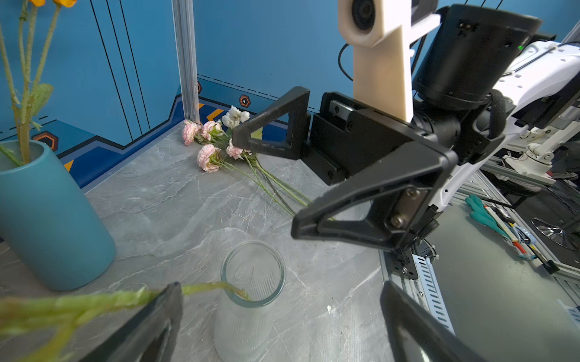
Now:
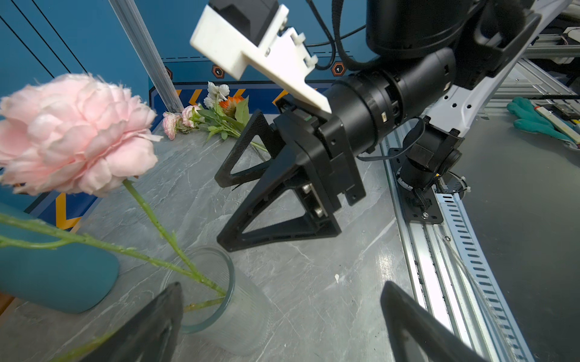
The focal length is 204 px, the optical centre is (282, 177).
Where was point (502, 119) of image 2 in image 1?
[461, 208]
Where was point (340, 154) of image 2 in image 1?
moved
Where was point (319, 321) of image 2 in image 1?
[311, 346]
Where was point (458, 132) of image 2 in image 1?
[436, 208]
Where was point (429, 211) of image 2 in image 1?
[408, 267]
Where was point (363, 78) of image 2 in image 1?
moved
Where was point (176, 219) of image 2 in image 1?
[181, 219]
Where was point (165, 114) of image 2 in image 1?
[186, 121]
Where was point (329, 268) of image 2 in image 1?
[323, 298]
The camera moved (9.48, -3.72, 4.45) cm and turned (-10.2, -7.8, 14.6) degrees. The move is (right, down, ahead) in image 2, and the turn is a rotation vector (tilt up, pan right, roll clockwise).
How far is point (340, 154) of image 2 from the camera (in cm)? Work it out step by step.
Match in image 1: it moved, so can't triangulate
Depth by eye ≈ 12.8 cm
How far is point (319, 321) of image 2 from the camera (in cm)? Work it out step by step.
Match in image 1: (311, 346)
Lens distortion: small, but non-square pixels can throw off triangulation
Depth by eye ≈ 32.3 cm
